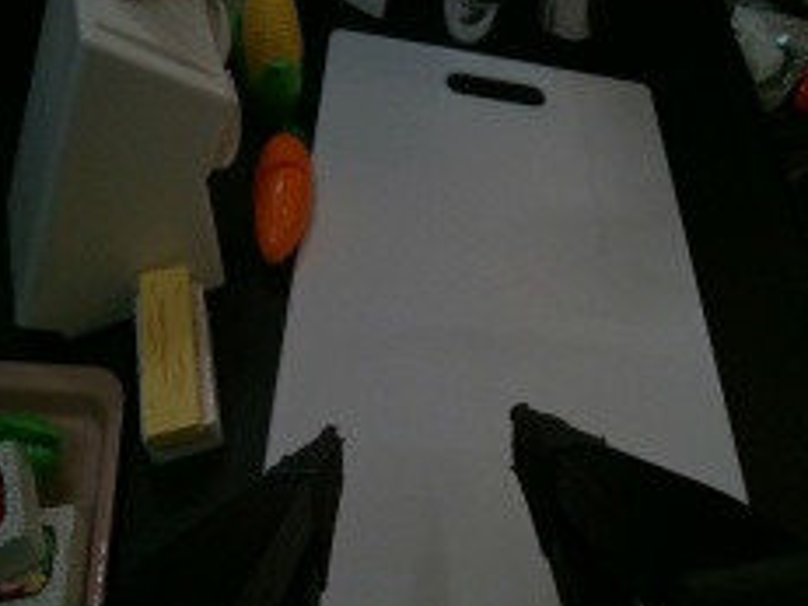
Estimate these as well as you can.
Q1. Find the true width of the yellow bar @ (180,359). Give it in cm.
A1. 3.7 centimetres

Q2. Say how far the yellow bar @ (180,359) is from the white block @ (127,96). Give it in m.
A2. 0.102 metres

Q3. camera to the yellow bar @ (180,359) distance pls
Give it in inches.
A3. 11.6 inches

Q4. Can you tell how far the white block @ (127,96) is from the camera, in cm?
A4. 24.5 centimetres

